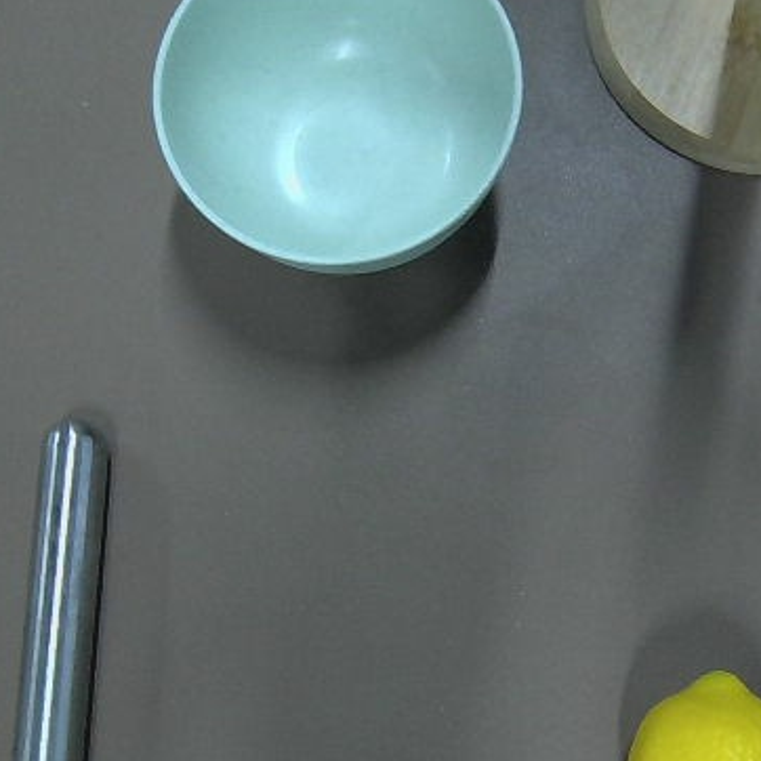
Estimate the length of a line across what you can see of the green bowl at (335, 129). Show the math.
Physical size ≈ 12.8 cm
Edges: (158, 133), (513, 133)
Size in pixels = 513 − 158 = 355 px
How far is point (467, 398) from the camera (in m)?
0.393
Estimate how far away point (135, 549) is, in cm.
38.7
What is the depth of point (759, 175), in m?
0.402
